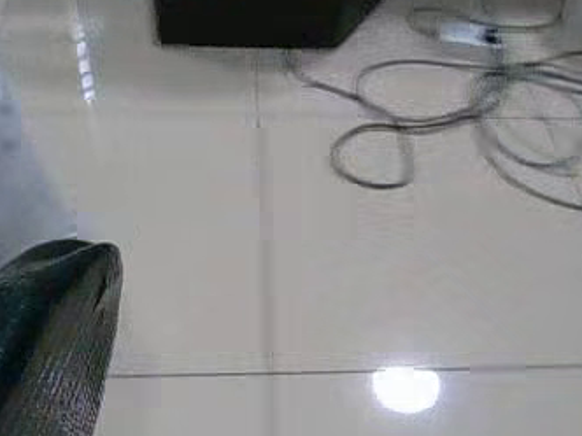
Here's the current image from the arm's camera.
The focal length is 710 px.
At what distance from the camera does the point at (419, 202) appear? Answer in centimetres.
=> 114.0 cm
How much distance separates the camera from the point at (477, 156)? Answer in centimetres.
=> 122.2 cm
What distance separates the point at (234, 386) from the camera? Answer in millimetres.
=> 913 mm
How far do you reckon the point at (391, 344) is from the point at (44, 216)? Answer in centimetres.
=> 47.2 cm
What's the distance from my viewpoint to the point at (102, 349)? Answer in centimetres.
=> 9.6 cm
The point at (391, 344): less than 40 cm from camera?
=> No
